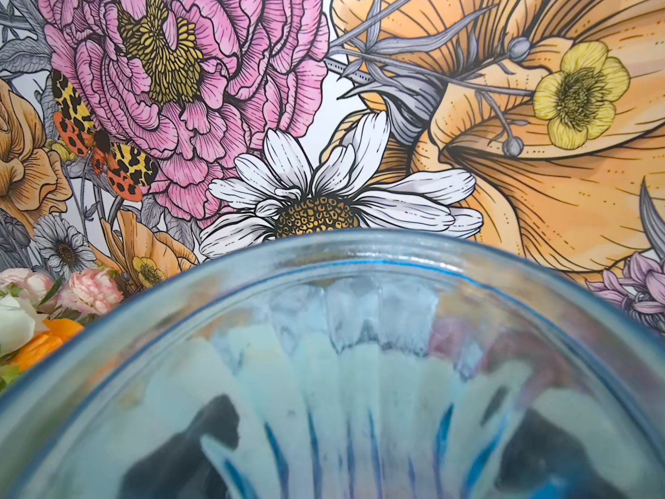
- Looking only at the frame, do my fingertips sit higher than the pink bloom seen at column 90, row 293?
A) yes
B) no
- B
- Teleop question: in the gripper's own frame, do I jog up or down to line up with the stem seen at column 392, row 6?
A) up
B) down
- A
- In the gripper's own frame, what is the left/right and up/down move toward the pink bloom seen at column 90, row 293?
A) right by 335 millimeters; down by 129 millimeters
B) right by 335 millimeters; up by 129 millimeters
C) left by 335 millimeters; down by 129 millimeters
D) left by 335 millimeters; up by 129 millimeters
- C
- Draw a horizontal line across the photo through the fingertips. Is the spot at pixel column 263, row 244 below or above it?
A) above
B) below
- A
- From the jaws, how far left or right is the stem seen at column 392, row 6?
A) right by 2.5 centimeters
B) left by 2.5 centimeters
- A
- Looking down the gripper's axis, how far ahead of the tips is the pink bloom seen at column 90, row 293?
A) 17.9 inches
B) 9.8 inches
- B
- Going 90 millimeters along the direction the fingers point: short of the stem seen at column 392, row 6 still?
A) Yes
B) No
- A
